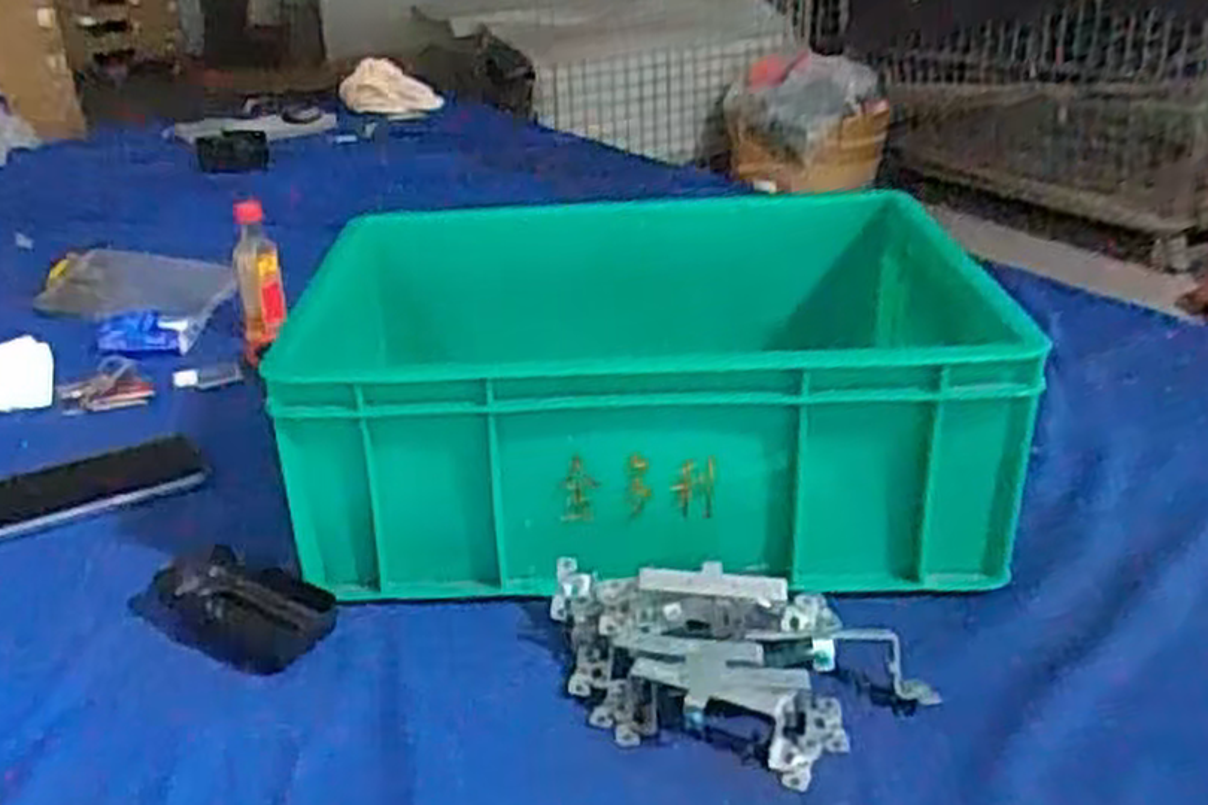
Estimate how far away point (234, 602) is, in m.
0.635
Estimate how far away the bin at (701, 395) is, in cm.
73.9
